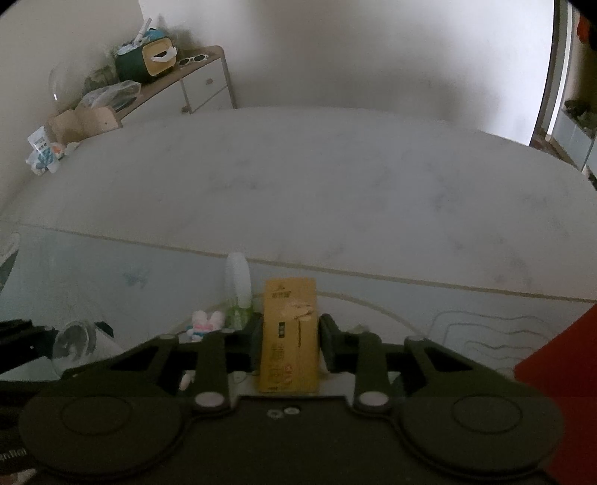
Q1. how far is it the surface at (x=149, y=254) to the yellow box at (x=290, y=336)
A1. approximately 17.3 centimetres

Q2. Please report the distance between the lens and the surface at (x=359, y=249).
A2. approximately 21.1 centimetres

Q3. Which is closer to where the photo was taken from, the surface at (x=150, y=75) or the yellow box at (x=290, y=336)?
A3. the yellow box at (x=290, y=336)

Q4. depth from camera for the surface at (x=161, y=234)
A4. approximately 25.0 centimetres

Q5. Tell me: the surface at (x=422, y=180) or the surface at (x=202, y=304), which is nearer the camera?
A5. the surface at (x=202, y=304)

Q6. Camera-wise, the surface at (x=318, y=290) or the surface at (x=149, y=254), which is closer?
A6. the surface at (x=318, y=290)

Q7. Distance of the surface at (x=202, y=304) relative to the surface at (x=150, y=75)?
A7. approximately 82.8 centimetres

